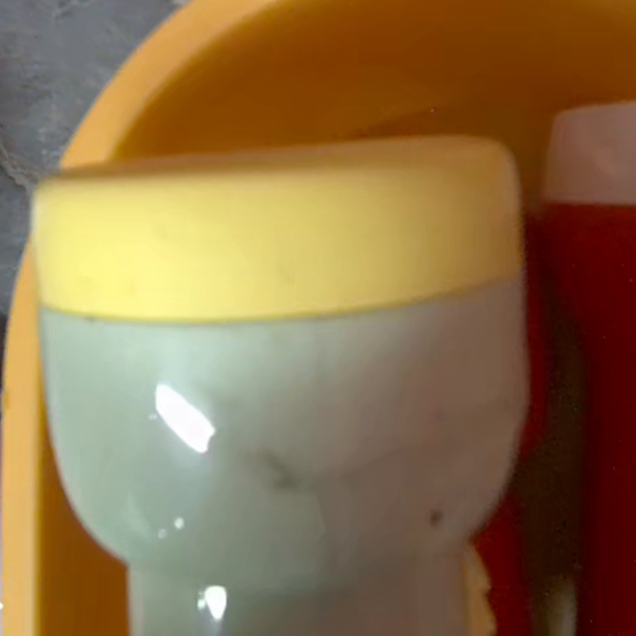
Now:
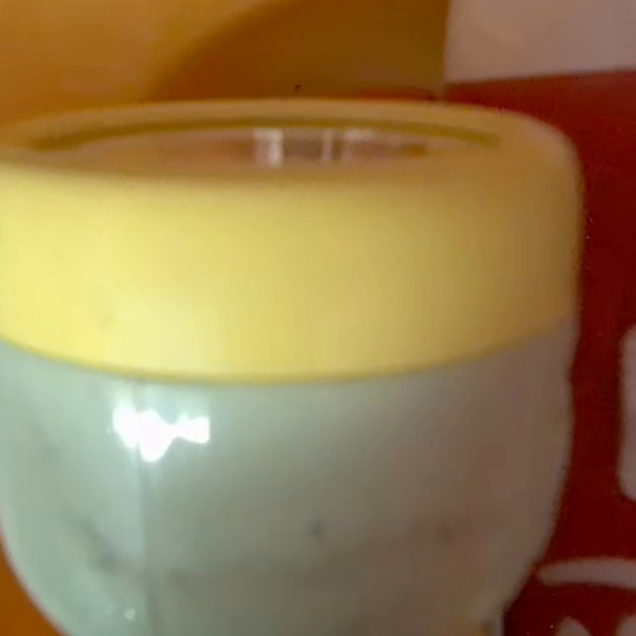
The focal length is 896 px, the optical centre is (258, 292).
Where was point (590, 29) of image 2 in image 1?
out of view
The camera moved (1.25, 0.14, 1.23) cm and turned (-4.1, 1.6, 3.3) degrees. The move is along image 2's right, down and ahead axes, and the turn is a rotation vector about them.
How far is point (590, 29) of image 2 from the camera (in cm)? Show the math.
Same point in image 1: out of view, so can't triangulate
Estimated depth ≈ 8.7 cm
